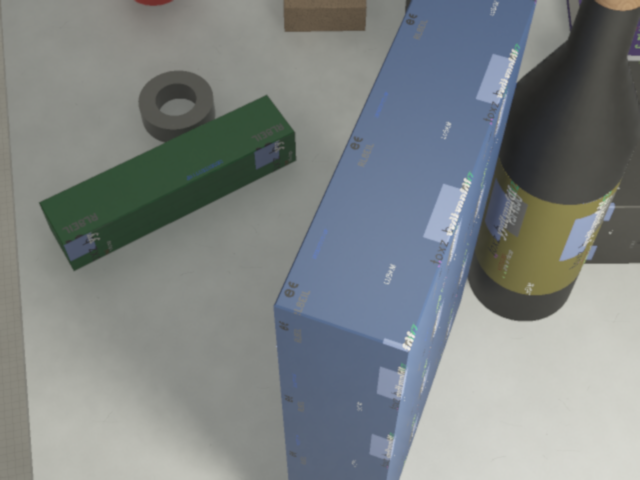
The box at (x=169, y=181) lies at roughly 73.2 cm from the camera.
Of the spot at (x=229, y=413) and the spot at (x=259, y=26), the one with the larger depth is the spot at (x=259, y=26).
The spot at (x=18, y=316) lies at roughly 157.7 cm from the camera.
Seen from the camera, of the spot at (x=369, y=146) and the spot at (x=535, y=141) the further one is the spot at (x=535, y=141).
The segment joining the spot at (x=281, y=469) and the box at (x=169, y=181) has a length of 22.0 cm.
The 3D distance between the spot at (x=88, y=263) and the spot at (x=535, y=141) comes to 34.5 cm.
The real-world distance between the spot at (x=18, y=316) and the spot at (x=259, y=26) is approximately 88.1 cm.
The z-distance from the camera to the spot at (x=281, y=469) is 66.1 cm.
